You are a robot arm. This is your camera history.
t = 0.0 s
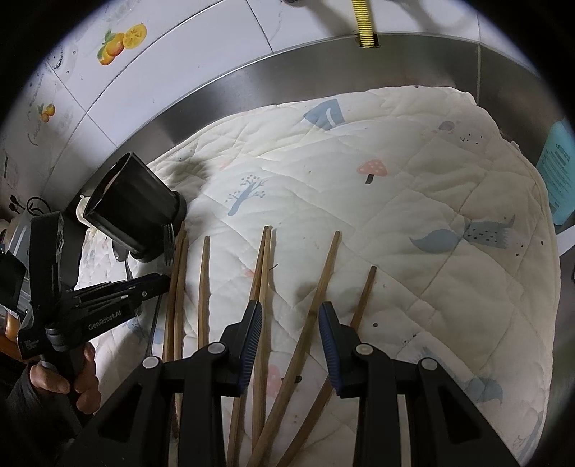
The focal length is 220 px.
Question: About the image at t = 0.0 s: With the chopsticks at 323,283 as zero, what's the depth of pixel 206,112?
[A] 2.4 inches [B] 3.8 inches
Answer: B

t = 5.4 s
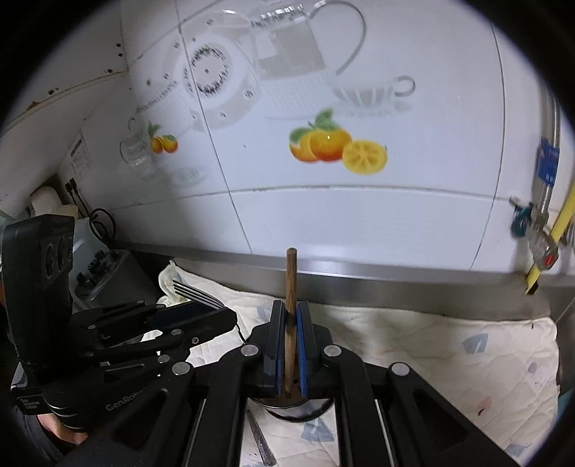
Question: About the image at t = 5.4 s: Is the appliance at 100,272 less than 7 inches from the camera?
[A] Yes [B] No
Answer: B

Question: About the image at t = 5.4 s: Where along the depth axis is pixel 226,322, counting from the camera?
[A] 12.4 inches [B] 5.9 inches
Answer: B

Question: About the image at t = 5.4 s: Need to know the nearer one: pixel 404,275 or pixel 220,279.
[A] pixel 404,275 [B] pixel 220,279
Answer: A

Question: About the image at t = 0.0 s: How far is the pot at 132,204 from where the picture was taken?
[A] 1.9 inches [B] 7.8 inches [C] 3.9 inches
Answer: B

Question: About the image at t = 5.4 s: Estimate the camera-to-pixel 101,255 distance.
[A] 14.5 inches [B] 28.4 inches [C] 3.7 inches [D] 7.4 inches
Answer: A

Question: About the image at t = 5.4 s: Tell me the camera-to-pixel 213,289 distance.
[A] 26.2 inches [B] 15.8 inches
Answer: B

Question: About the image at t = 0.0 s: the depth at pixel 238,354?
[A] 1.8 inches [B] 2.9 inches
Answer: B

